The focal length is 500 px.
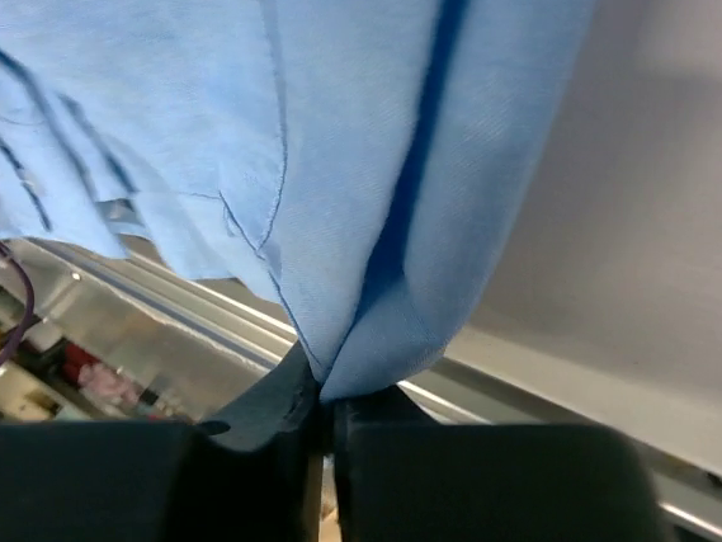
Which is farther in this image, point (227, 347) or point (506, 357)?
point (227, 347)

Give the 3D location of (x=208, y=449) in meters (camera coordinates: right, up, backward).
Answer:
(-0.011, -0.013, -0.035)

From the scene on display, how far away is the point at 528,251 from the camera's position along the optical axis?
102 mm

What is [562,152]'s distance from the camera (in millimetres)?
81

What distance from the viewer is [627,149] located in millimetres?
75

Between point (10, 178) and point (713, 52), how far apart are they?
0.214 meters

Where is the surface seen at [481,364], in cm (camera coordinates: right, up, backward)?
(3.6, -2.8, -15.0)

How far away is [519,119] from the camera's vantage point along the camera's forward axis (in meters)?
0.069

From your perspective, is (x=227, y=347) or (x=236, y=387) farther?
(x=236, y=387)

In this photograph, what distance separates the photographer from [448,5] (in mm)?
63

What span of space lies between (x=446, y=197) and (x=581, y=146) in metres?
0.023

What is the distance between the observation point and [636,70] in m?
0.066

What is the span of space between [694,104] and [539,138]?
2.0cm

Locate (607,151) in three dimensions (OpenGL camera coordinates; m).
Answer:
(0.038, 0.019, -0.077)

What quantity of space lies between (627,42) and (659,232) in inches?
1.35

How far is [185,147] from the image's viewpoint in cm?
12.9

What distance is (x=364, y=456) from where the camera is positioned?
31 mm

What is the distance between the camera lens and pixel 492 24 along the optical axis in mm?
62

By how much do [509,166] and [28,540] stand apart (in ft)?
0.231

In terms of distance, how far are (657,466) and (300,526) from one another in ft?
0.415

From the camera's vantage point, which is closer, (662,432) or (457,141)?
(457,141)

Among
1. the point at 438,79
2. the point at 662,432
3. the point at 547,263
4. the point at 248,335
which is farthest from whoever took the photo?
the point at 248,335

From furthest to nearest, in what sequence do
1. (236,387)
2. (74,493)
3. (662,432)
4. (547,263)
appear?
(236,387) → (662,432) → (547,263) → (74,493)
